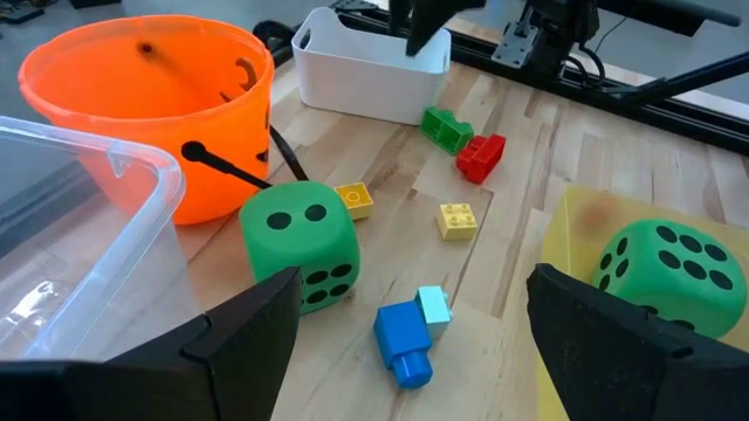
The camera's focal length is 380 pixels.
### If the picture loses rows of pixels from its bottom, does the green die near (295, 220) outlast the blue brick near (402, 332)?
Yes.

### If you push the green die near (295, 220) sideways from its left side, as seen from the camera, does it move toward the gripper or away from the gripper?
Toward the gripper.

